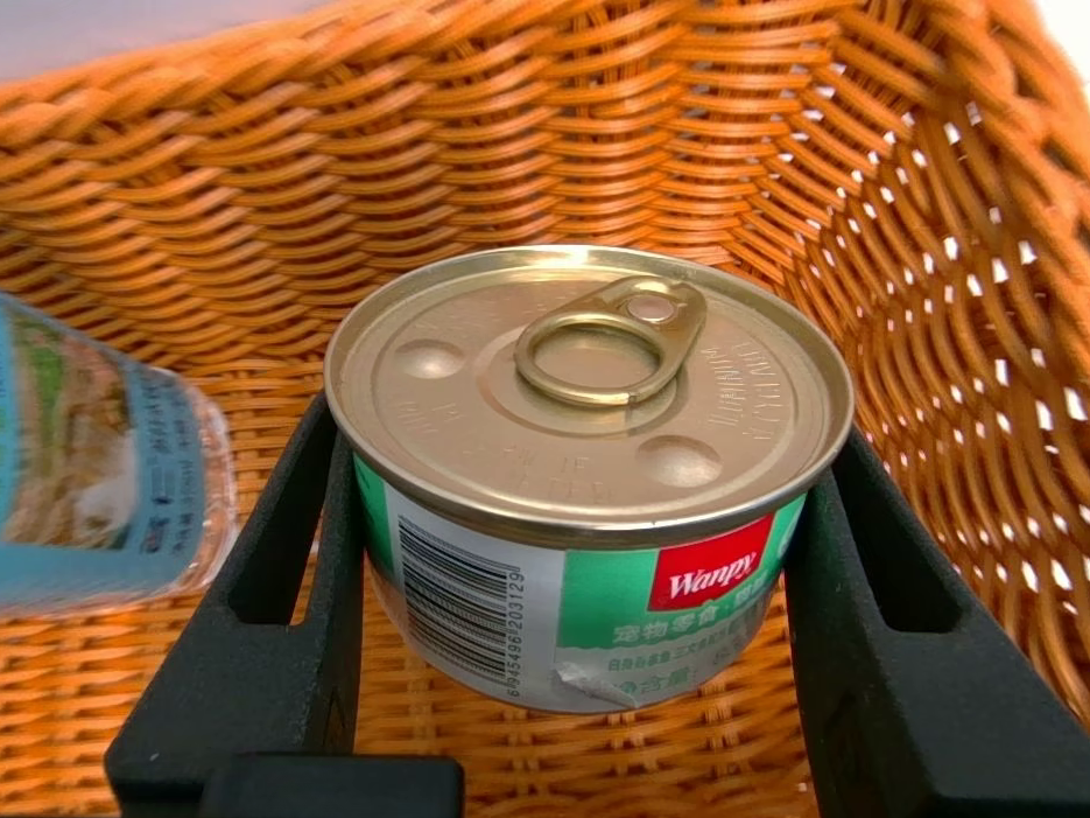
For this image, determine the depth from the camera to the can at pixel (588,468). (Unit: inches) 3.5 inches
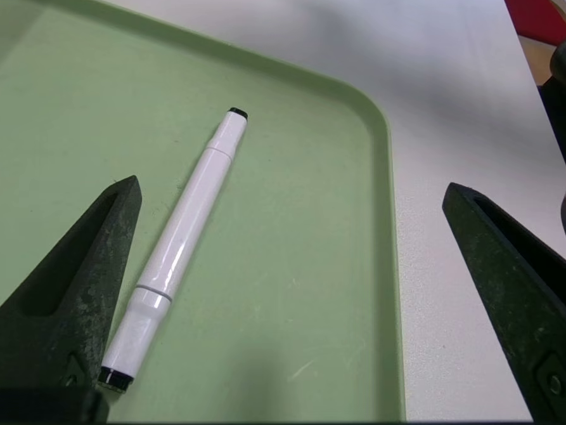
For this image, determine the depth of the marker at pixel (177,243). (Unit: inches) 6.9 inches
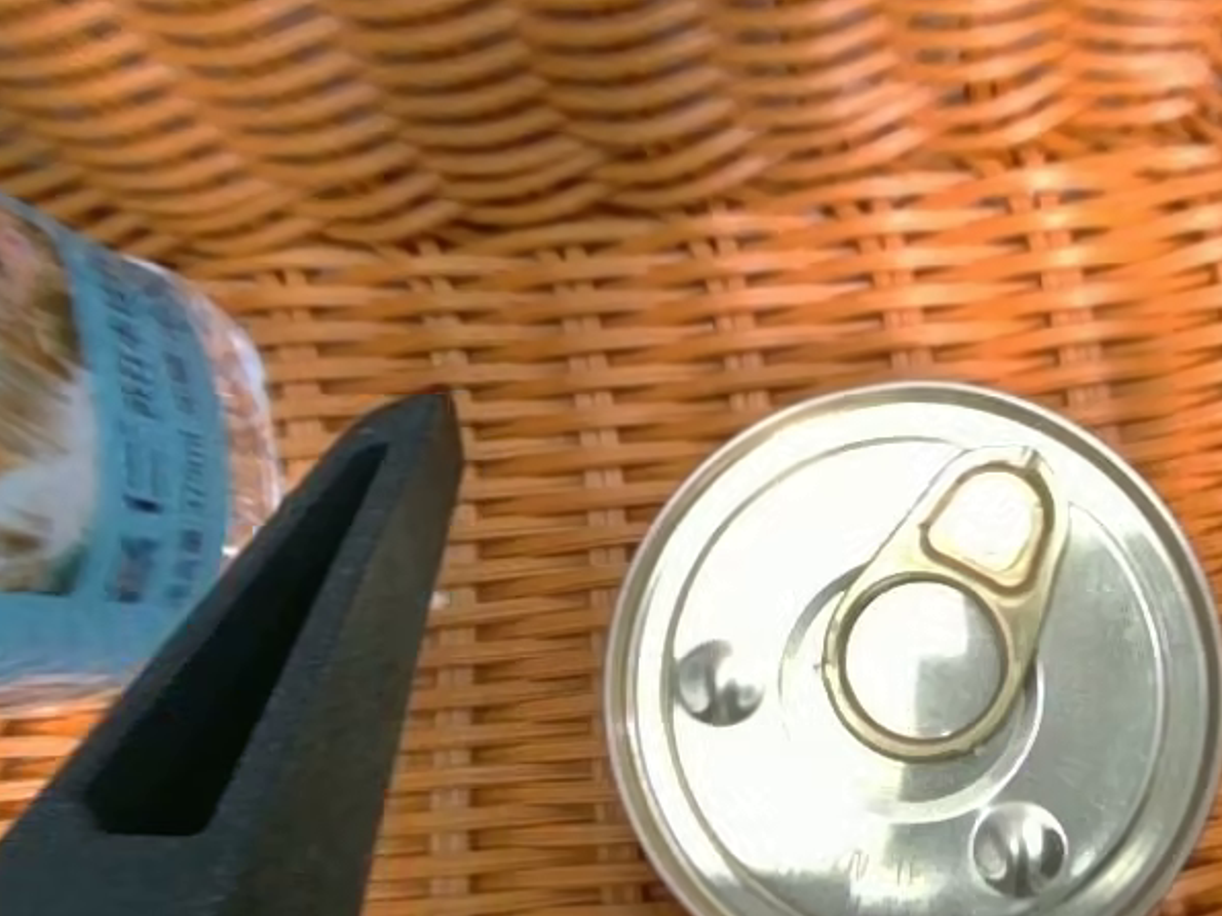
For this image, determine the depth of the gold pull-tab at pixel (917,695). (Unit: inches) 5.7 inches
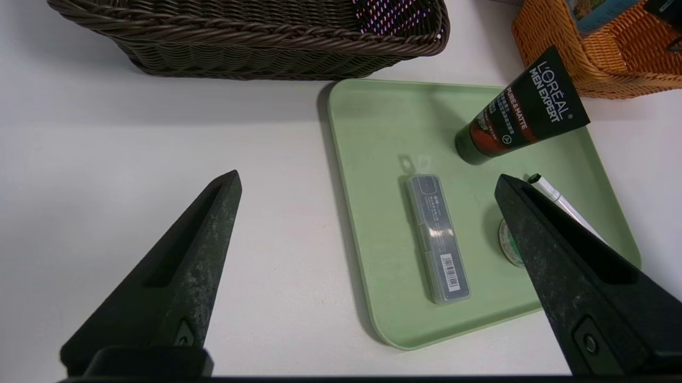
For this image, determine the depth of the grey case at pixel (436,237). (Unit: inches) 12.9 inches
